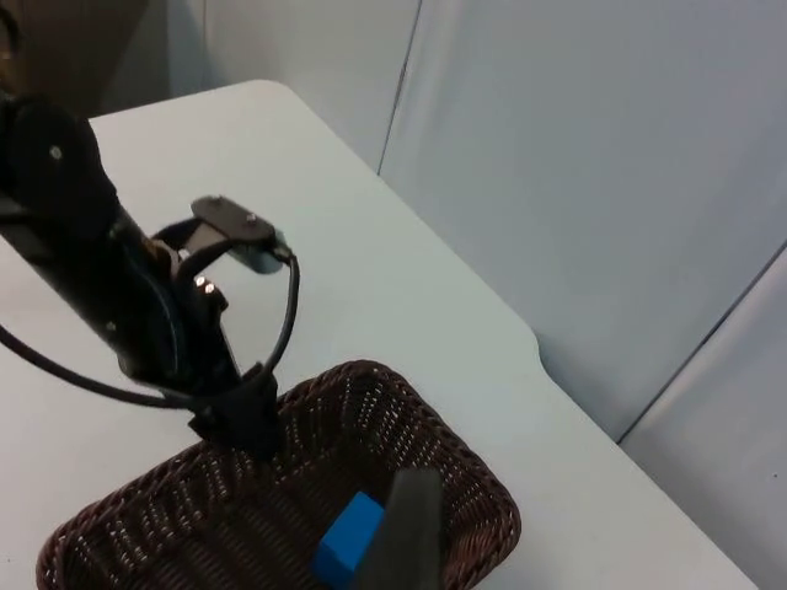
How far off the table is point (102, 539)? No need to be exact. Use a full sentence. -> Measured up from the table, point (102, 539) is at 5 cm.
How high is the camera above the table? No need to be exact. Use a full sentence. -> The camera is 56 cm above the table.
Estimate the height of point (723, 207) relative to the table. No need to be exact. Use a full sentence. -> Point (723, 207) is 24 cm above the table.
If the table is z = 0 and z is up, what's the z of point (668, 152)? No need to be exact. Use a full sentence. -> Measured up from the table, point (668, 152) is at 25 cm.
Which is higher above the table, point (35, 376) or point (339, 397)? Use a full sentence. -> The one that's higher is point (339, 397).
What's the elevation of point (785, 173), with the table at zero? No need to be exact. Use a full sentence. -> Relative to the table, the height of point (785, 173) is 29 cm.
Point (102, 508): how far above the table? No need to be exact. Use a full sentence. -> Point (102, 508) is 7 cm above the table.
